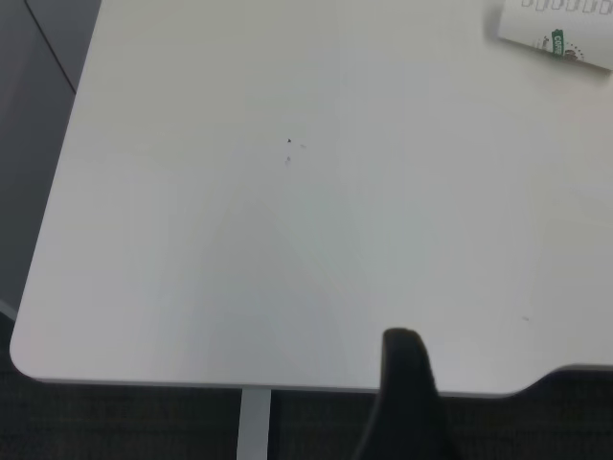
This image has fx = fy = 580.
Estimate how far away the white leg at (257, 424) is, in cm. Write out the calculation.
Physical size ≈ 6.6 cm
Opposite edges: (239, 423), (268, 425)
Size in pixels = √((268 − 239)² + (425 − 423)²) = 29 px
Distance from the camera = focal length × physical size / size in pixels = 580 × 6.6 / 29 = 132.0 cm
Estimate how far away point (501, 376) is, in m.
0.467
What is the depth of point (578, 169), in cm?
54.8
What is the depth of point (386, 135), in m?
0.572
